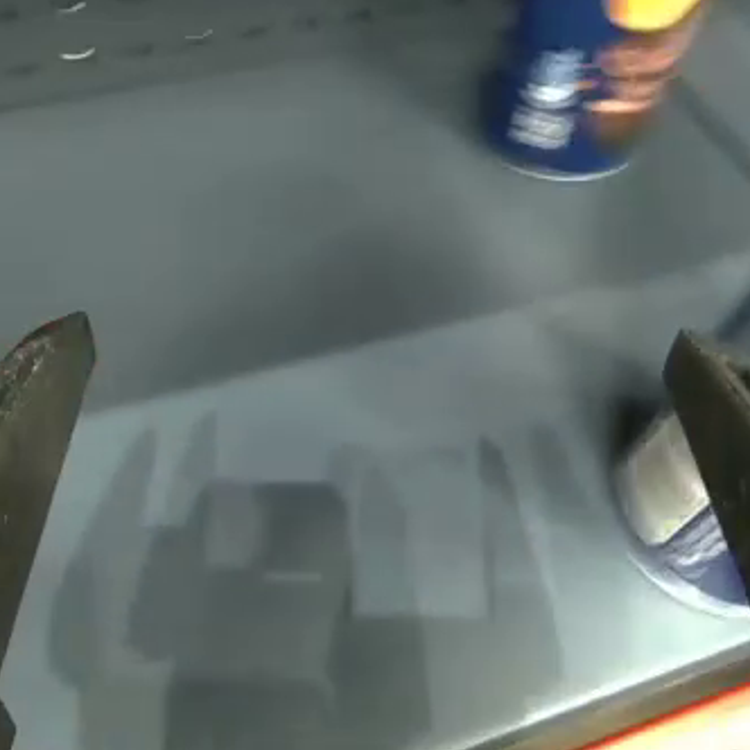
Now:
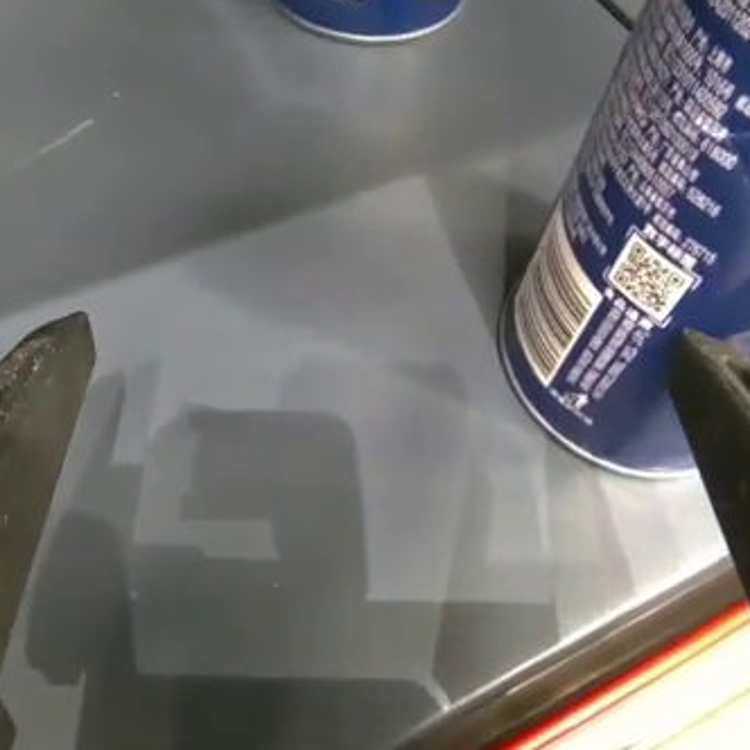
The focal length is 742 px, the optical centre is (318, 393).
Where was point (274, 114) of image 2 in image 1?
[475, 232]
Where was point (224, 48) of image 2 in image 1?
[436, 176]
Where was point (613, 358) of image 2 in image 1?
hidden
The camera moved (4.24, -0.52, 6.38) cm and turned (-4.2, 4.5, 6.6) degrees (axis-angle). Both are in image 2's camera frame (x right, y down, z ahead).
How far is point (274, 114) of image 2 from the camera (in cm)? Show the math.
Match in image 1: (475, 232)
Lens distortion: small
Without the rotation = (475, 232) rotated by (4.2, -4.5, -6.6) degrees = (395, 163)
Shift in x = 395 - 274 = 121 px
Pixels from centre = 395 - 318 = 77 px
Depth = (focal length × move right - pixels from centre × move ahead) / shift = (742 × 4.24 - 77 × 6.38) / 121 = (3146.08 - 491.26) / 121 = 2654.82 / 121 = 21.9 cm
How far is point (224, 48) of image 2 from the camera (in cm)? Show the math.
Match in image 1: (436, 176)
Lens distortion: small
Without the rotation = (436, 176) rotated by (4.2, -4.5, -6.6) degrees = (350, 109)
Shift in x = 350 - 224 = 126 px
Pixels from centre = 350 - 318 = 32 px
Depth = (focal length × move right - pixels from centre × move ahead) / shift = (742 × 4.24 - 32 × 6.38) / 126 = (3146.08 - 204.16) / 126 = 2941.92 / 126 = 23.3 cm
